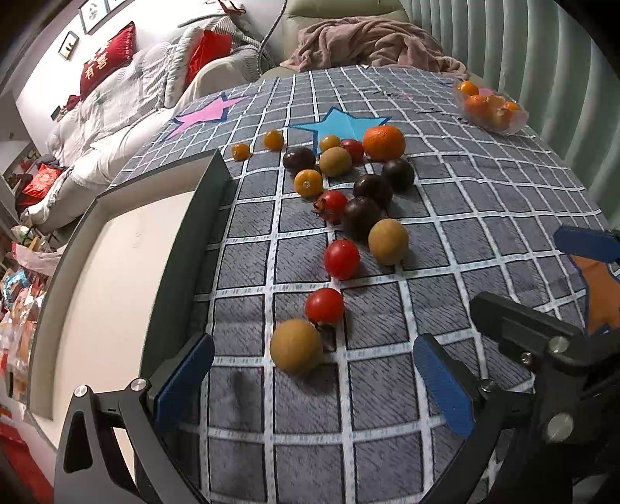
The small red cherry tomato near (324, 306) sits 4.6in from the camera.
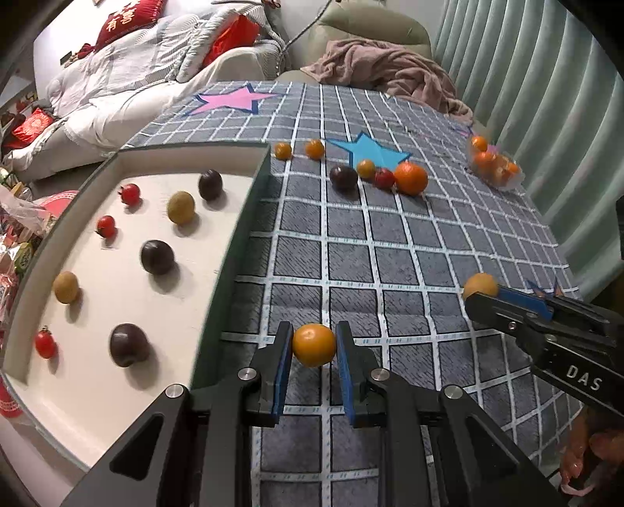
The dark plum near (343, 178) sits 8.8in from the camera.
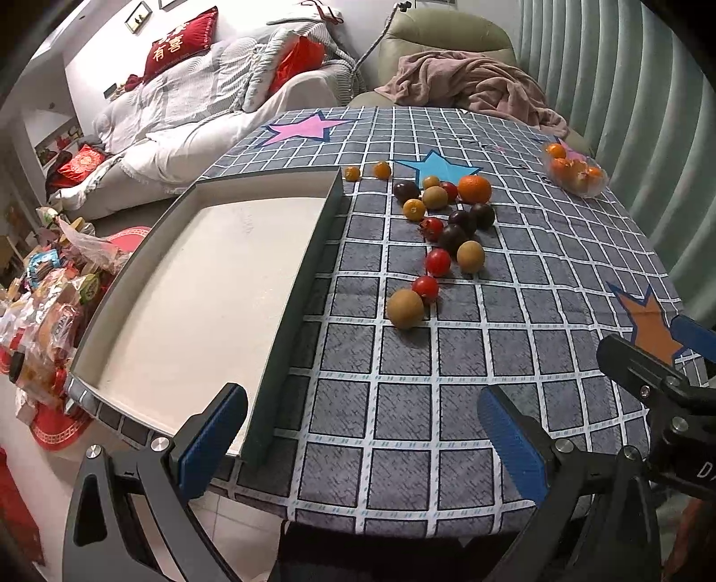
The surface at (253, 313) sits 8.1in from the camera.
